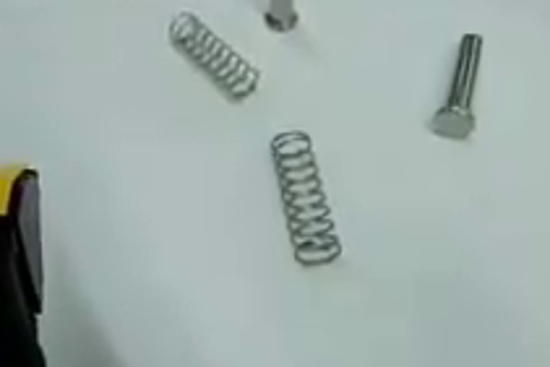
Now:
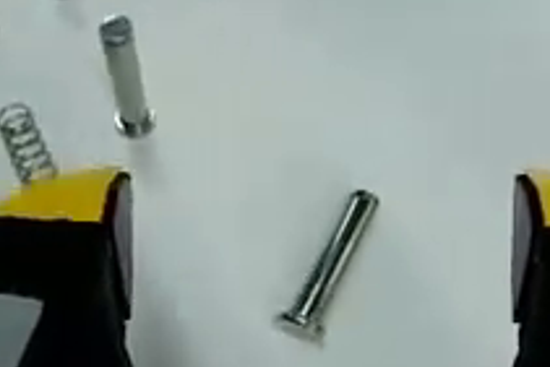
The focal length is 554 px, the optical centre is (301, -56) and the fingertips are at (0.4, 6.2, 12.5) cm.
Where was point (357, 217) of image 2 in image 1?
[471, 50]
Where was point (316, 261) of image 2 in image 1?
[451, 80]
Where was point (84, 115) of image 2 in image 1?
[239, 23]
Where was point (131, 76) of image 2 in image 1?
out of view
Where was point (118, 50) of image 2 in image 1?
out of view
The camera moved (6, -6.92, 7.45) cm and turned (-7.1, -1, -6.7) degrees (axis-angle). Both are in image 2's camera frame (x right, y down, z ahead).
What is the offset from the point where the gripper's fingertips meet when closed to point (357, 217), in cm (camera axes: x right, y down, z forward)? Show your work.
Same point in image 1: (471, 50)
Lens distortion: too large to triangulate
Depth ≈ 18.1 cm
Right of the camera ≈ 2.0 cm
Down from the camera ≈ 9.8 cm
From the fingertips = (right, down, depth) − fingertips = (2.0, 9.8, 18.1) − (0.4, 6.2, 12.5) = (1.6, 3.6, 5.6) cm
Would the fingertips close on that exact spot? no
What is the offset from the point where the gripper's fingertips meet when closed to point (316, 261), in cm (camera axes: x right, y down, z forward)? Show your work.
Same point in image 1: (451, 80)
Lens distortion: too large to triangulate
Depth ≈ 17.2 cm
Right of the camera ≈ 0.5 cm
Down from the camera ≈ 11.2 cm
From the fingertips = (right, down, depth) − fingertips = (0.5, 11.2, 17.2) − (0.4, 6.2, 12.5) = (0.1, 5.0, 4.7) cm
Would the fingertips close on that exact spot? no
